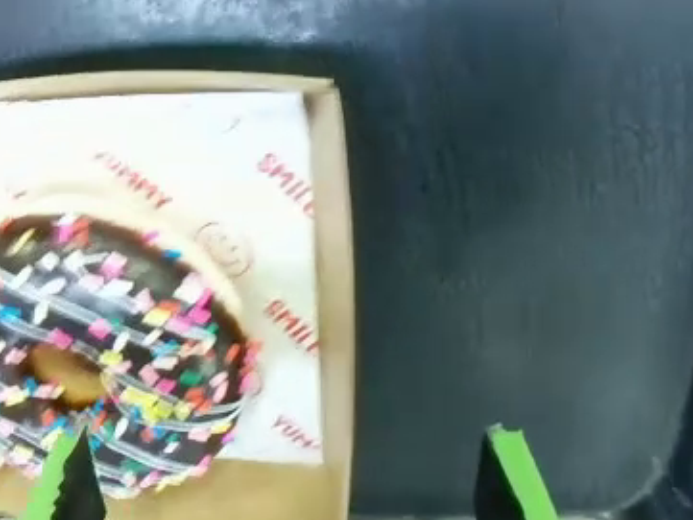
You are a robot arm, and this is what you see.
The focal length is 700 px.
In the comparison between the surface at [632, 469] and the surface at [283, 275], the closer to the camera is the surface at [283, 275].
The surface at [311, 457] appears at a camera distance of 20.2 centimeters.
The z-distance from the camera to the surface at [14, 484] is 20.3 centimeters.
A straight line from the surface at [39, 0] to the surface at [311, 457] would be 15.3 centimeters long.
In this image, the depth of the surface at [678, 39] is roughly 16.6 centimeters.
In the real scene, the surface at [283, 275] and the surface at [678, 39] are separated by 12.3 centimeters, point to point.
